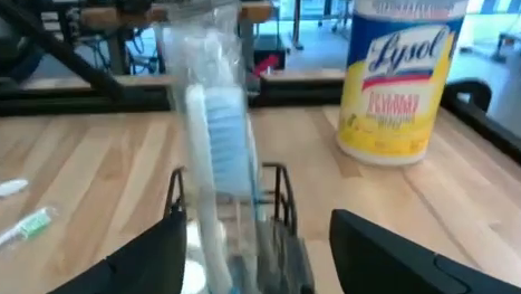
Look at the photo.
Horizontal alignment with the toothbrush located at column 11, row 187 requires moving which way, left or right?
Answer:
Confirmed: left.
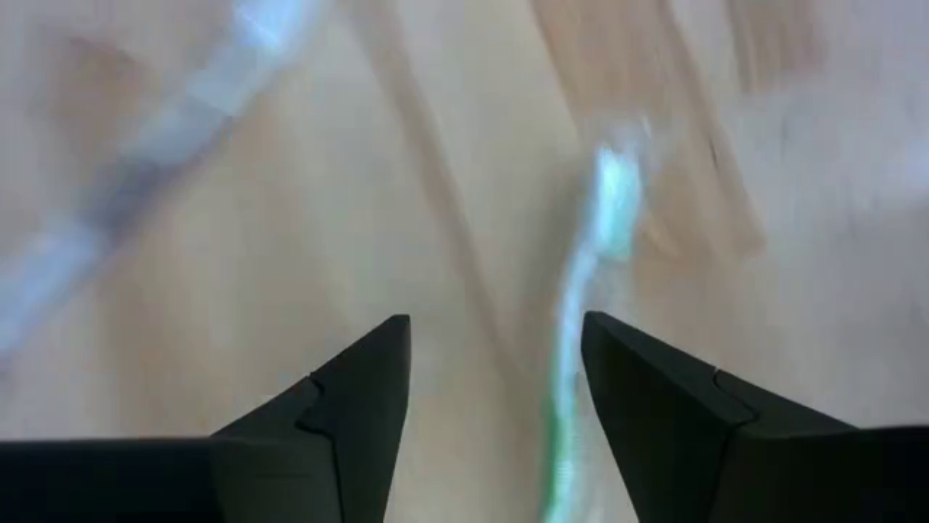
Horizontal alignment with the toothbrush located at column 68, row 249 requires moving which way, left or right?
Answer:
Confirmed: left.
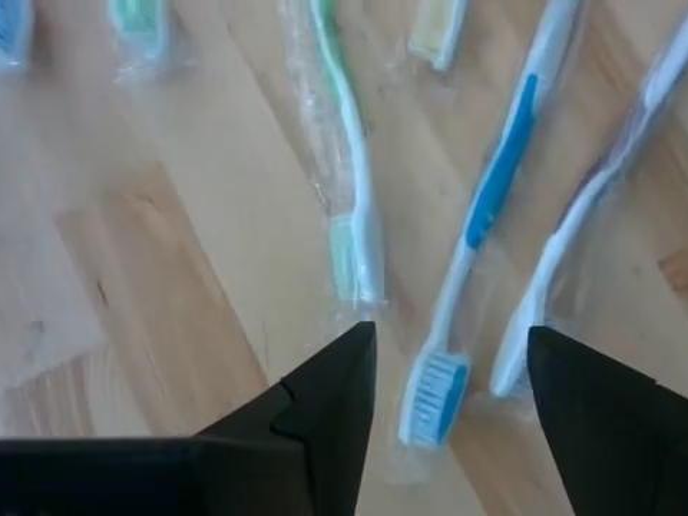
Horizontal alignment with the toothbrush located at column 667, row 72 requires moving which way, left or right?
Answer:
Confirmed: right.
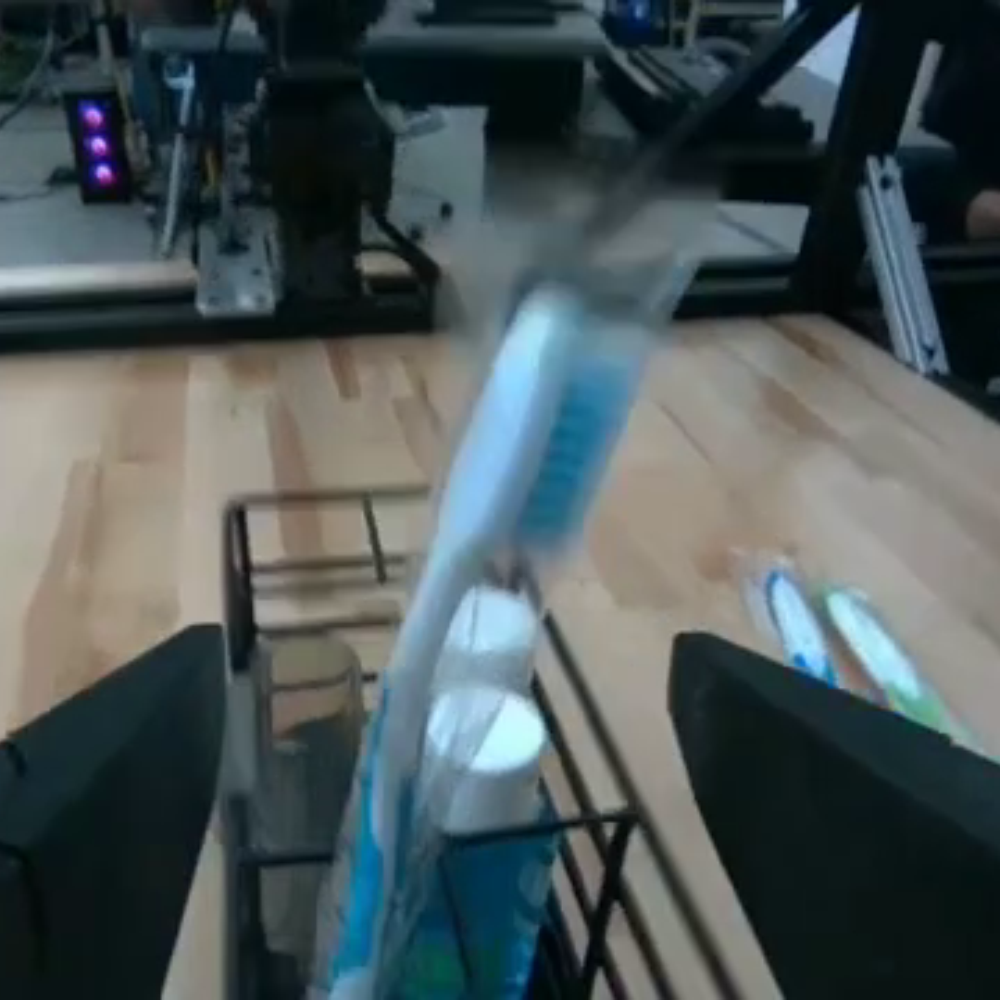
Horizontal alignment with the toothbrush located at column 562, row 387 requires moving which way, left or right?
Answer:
Confirmed: right.
